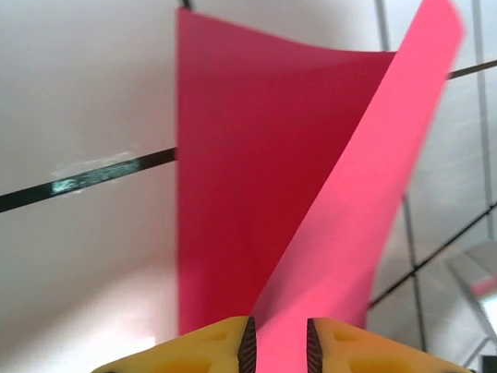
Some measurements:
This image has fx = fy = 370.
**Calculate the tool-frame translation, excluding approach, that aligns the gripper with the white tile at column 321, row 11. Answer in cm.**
1.7 centimetres right, 7.6 centimetres up.

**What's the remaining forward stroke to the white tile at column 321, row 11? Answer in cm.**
Approx. 9.9 centimetres.

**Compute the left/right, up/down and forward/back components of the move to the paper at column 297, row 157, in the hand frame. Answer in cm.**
0.7 centimetres right, 2.2 centimetres up, 7.1 centimetres forward.

